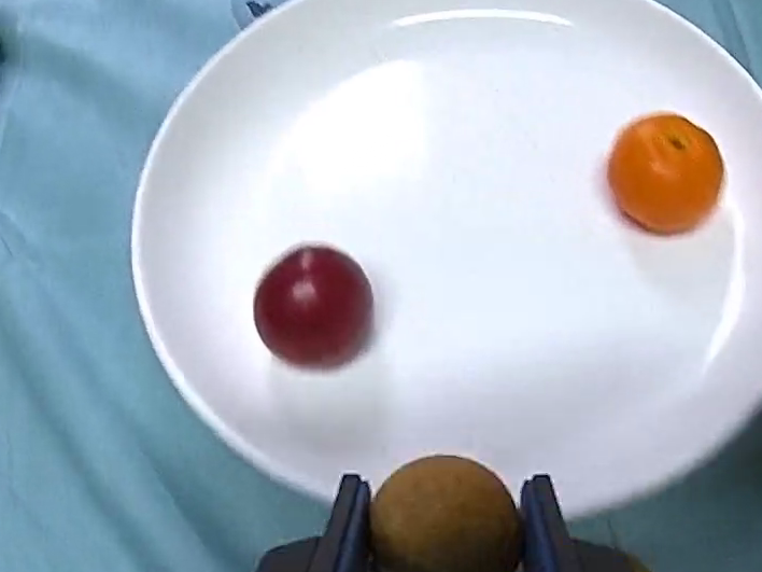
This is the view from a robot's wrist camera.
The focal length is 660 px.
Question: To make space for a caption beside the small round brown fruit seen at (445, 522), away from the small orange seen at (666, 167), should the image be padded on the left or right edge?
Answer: Left

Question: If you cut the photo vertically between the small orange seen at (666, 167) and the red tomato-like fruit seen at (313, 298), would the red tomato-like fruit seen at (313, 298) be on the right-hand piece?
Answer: No

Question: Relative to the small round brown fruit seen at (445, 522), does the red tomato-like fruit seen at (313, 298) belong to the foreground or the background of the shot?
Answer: The background

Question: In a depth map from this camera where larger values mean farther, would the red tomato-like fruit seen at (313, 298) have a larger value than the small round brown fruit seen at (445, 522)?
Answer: Yes

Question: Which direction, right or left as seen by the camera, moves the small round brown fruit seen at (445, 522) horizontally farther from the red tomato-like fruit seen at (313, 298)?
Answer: Right

